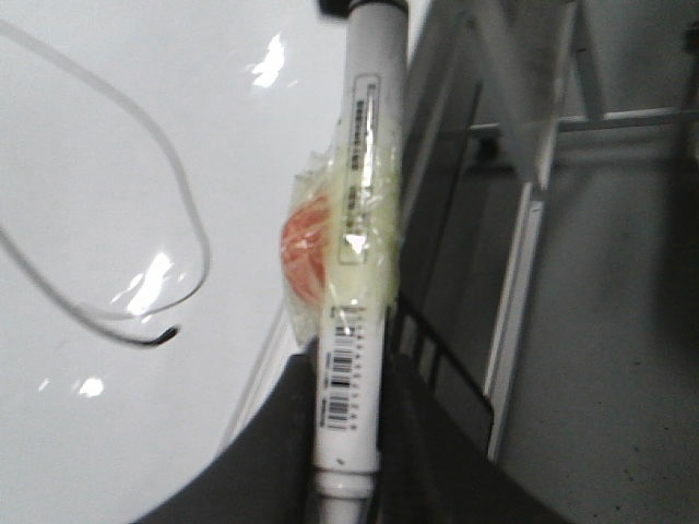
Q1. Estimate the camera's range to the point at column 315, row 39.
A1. approx. 300 millimetres

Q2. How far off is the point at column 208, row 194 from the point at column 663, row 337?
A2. approx. 1046 millimetres

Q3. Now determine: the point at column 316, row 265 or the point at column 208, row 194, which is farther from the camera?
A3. the point at column 208, row 194

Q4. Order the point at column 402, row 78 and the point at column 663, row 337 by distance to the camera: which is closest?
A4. the point at column 402, row 78

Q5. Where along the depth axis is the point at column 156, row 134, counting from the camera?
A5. approx. 244 millimetres

